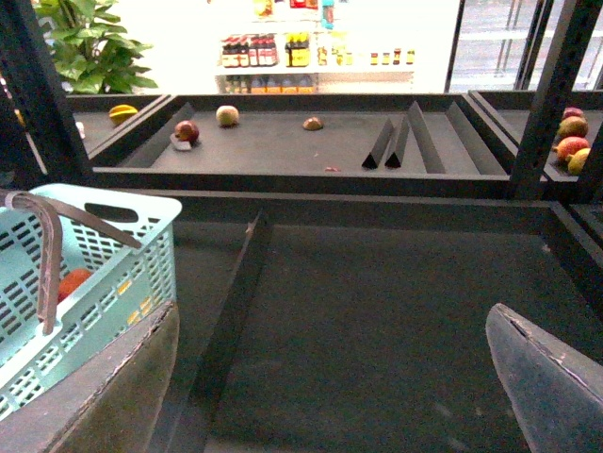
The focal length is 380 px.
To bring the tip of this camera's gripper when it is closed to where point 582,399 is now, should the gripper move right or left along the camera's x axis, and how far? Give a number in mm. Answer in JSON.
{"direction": "right", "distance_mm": 45}

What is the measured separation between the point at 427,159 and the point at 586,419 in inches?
43.91

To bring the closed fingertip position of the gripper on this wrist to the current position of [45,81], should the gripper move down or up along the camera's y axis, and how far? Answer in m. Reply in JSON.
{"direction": "up", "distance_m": 0.349}

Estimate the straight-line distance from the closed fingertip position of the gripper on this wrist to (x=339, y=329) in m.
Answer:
0.526

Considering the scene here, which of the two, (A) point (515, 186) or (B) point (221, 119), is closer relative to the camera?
(A) point (515, 186)

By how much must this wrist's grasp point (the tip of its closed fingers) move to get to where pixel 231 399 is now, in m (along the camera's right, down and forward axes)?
(-0.104, 0.207, 0.408)

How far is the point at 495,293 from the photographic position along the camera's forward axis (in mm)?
658

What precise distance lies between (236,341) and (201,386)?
0.117 m

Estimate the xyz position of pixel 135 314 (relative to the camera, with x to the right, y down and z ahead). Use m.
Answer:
(-0.225, 0.113, 0.505)

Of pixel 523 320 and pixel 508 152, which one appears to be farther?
pixel 508 152

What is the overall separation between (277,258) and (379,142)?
631mm

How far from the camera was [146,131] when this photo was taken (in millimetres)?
1342

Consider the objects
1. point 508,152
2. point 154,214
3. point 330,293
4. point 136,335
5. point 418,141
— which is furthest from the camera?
point 418,141

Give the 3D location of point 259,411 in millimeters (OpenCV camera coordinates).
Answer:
(-56, 238, 494)

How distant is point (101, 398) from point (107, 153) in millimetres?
1229

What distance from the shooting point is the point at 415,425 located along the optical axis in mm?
472

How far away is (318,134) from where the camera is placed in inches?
53.20

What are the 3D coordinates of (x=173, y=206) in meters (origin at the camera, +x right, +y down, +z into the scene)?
(-0.180, -0.035, 0.526)

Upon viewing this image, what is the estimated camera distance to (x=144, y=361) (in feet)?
0.262

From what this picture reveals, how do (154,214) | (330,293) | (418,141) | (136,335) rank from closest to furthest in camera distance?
(136,335) < (154,214) < (330,293) < (418,141)

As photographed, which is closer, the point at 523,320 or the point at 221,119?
the point at 523,320

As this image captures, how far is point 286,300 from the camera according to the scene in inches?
26.05

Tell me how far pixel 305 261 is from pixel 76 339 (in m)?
0.433

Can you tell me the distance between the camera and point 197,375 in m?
0.473

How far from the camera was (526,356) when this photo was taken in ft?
0.274

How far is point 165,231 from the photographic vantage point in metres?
0.518

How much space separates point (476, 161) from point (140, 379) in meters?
1.154
